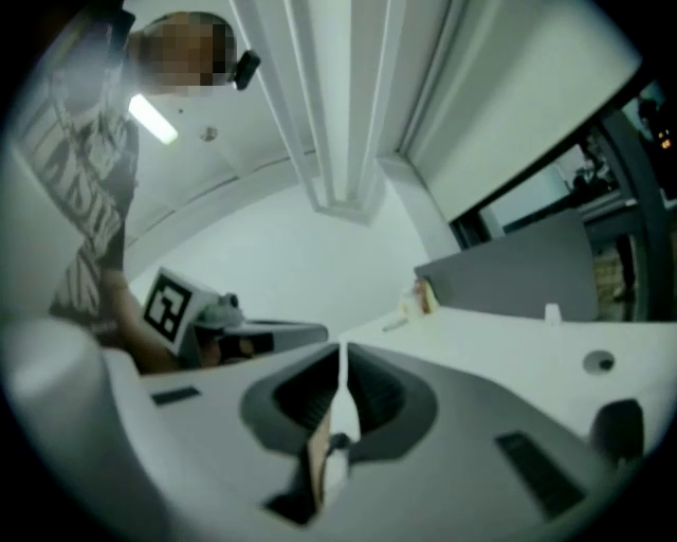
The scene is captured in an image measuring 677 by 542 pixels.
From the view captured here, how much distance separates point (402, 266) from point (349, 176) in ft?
3.188

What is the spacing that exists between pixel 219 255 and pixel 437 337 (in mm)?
2283

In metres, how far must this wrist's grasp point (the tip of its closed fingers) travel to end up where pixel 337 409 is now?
0.402

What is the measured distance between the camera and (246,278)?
1.655m

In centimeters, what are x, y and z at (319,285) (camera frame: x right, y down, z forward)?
(-23.1, 19.6, 163.3)

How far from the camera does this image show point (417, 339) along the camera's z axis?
552mm

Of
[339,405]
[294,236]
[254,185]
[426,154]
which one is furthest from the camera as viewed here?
[254,185]

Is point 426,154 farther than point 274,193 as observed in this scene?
No

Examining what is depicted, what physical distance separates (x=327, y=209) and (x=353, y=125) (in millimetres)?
1010

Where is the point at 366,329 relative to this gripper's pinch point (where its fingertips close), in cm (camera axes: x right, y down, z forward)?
(15.8, 34.0, 83.6)

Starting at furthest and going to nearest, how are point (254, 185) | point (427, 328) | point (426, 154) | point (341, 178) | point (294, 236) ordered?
point (254, 185)
point (294, 236)
point (341, 178)
point (426, 154)
point (427, 328)

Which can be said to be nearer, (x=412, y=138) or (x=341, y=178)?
(x=412, y=138)

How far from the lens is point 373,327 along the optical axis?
93.3 cm

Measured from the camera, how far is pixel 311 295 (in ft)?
5.306

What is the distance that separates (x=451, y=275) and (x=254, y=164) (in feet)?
9.546

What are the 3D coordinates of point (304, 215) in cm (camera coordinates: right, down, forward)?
(-44.4, -59.7, 177.8)

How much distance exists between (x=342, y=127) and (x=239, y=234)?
163.4 cm

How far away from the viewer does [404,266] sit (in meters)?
1.234

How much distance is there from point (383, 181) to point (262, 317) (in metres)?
1.726

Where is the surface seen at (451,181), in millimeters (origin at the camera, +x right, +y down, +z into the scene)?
(584, -456, 694)

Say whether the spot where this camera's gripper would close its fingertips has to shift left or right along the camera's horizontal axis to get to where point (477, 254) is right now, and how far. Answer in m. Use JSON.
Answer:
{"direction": "right", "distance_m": 0.438}

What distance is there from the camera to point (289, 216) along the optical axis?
178.1 centimetres

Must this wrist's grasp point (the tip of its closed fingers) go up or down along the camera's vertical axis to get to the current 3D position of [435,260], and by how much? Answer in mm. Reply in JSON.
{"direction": "up", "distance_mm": 78}

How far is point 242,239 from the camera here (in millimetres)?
1738

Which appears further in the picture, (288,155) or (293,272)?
(288,155)

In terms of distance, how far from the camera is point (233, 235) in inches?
69.07

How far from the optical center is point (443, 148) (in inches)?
24.73
